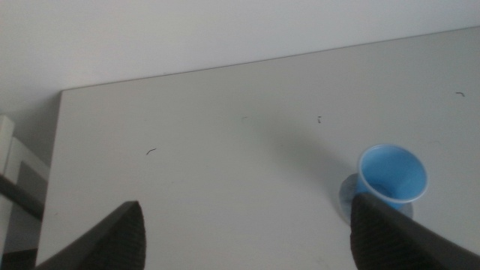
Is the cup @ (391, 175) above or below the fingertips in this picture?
above
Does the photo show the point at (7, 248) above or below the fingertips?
below
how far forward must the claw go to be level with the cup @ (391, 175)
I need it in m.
approximately 0.254 m
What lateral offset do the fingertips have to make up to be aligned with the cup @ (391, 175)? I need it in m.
0.175 m right
